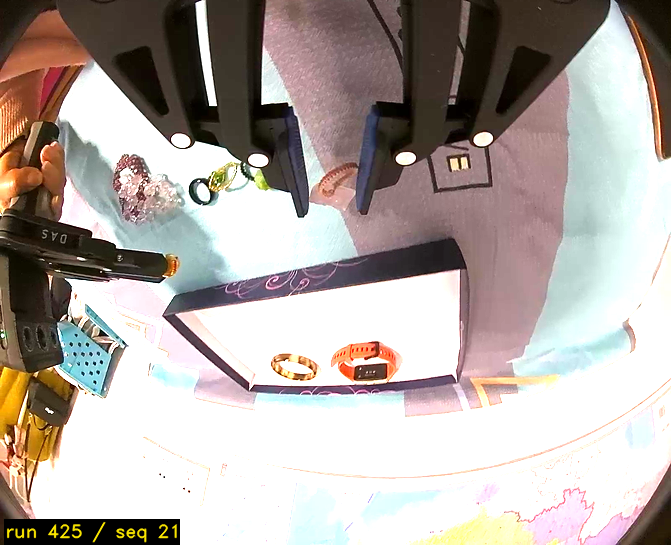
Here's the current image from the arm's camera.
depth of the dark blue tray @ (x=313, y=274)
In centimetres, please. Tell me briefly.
Somewhere near 19.4 cm.
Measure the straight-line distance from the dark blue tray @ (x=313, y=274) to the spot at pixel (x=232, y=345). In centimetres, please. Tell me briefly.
approx 19.6 cm
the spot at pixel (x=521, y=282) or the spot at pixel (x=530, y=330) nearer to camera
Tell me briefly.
It looks like the spot at pixel (x=521, y=282) is nearer.
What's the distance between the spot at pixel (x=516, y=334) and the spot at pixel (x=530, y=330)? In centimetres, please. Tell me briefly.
Looks like 1.8 cm.
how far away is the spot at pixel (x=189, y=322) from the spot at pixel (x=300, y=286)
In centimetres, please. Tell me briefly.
I'd say 18.2 cm.
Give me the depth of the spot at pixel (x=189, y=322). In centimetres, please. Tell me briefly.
Roughly 27.5 cm.
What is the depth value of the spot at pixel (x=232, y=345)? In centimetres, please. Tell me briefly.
Its depth is about 31.6 cm.
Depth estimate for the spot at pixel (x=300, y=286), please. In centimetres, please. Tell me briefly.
The camera is 18.7 cm from the spot at pixel (x=300, y=286).
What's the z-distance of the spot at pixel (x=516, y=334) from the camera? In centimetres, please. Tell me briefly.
The depth is 23.0 cm.
